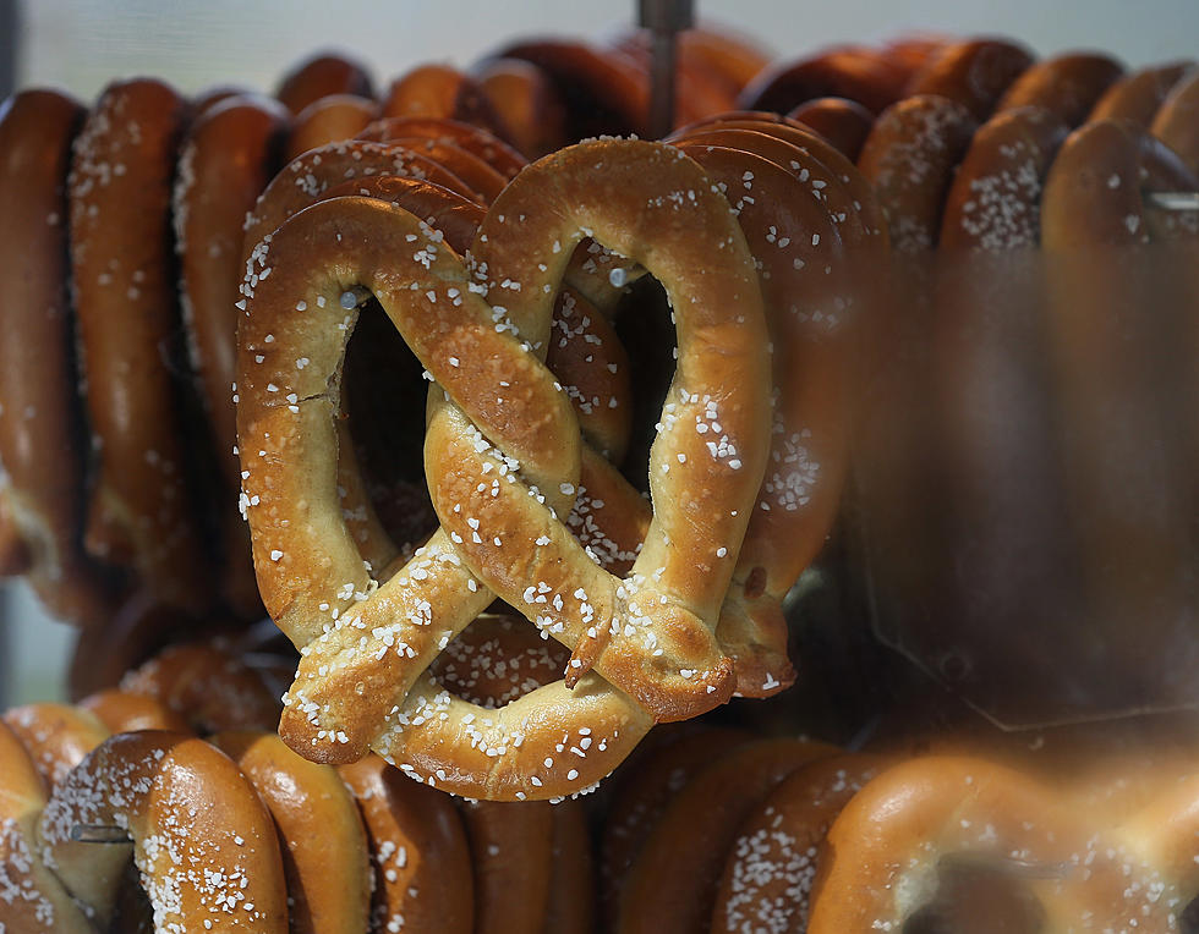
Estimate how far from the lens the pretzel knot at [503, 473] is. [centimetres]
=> 42.6 centimetres.
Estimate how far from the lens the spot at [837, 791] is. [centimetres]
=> 48.8 centimetres.
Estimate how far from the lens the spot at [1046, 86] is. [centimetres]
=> 54.8 centimetres.
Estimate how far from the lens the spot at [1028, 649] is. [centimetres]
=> 50.3 centimetres.
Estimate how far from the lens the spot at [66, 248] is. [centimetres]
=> 52.8 centimetres.
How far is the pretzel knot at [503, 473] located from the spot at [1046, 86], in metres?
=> 0.226 metres.
